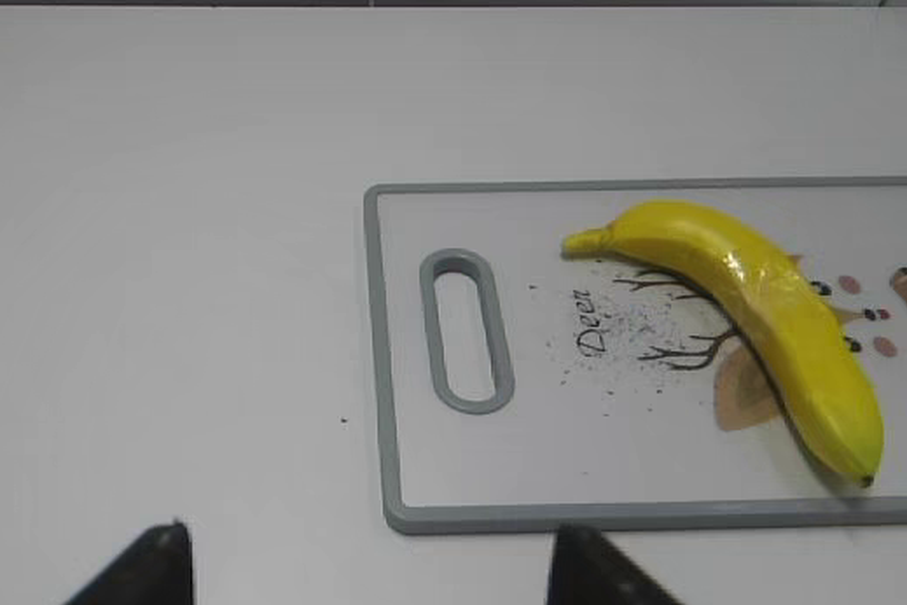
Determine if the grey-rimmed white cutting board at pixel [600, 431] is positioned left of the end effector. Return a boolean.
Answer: false
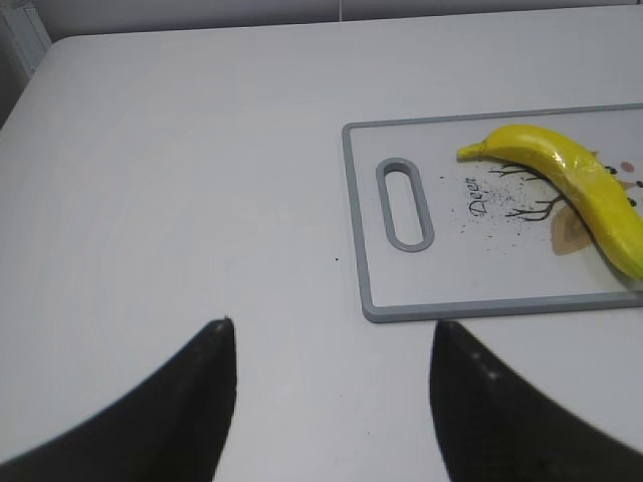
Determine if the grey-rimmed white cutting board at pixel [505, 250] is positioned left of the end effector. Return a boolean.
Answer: false
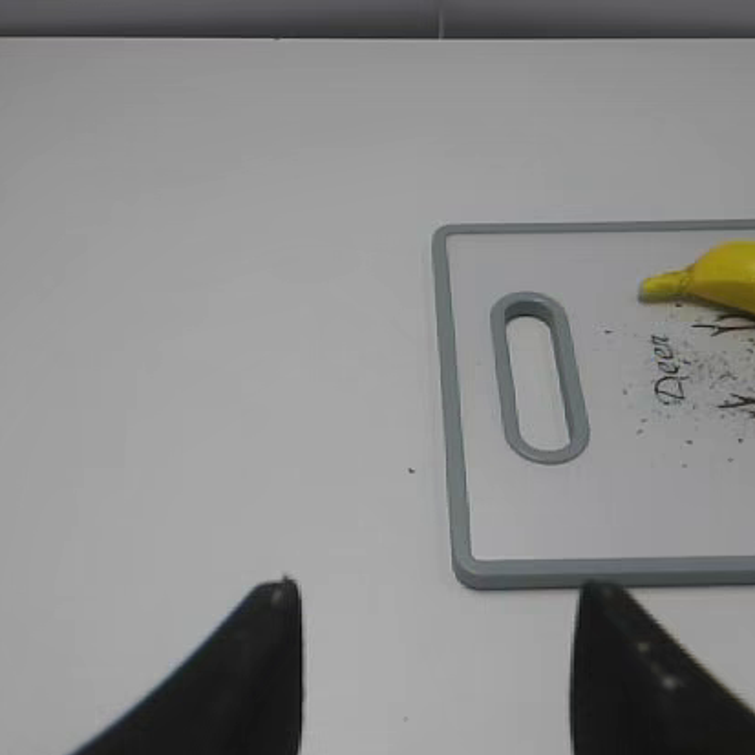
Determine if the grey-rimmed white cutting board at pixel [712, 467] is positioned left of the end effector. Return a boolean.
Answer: false
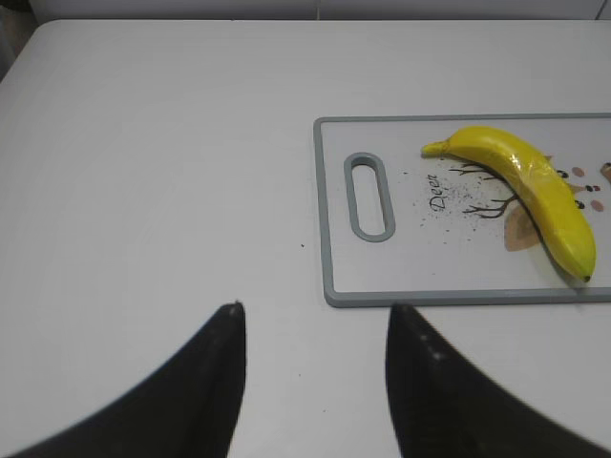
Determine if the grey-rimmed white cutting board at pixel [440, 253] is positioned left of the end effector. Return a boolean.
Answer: false
